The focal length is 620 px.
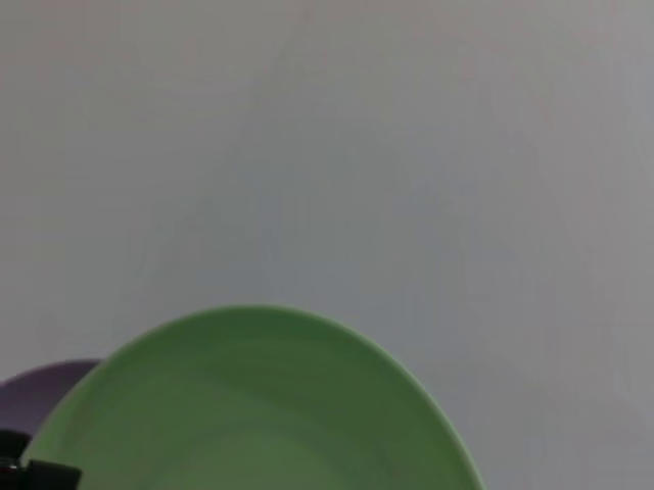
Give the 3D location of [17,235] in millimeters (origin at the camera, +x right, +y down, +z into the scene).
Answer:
(-329, -12, 650)

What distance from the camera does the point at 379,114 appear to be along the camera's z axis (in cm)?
66.3

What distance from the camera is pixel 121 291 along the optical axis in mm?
624

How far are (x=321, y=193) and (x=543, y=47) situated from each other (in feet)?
0.927

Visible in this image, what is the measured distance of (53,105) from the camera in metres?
0.701

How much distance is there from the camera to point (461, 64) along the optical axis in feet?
2.198

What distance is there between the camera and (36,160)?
679 mm

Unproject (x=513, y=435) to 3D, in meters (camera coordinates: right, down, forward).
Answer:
(0.152, 0.161, 0.530)

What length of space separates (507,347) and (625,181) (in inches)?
7.88

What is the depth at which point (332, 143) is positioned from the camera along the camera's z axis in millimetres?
658

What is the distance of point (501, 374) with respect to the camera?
1.800 ft

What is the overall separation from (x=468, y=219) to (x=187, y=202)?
0.953ft

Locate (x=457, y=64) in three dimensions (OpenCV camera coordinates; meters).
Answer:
(0.133, -0.196, 0.671)

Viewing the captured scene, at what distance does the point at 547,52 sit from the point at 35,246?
1.873ft

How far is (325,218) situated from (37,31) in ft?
1.390

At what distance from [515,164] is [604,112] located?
0.103 metres

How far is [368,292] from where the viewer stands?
59.3 cm

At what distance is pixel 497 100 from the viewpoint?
0.648 metres
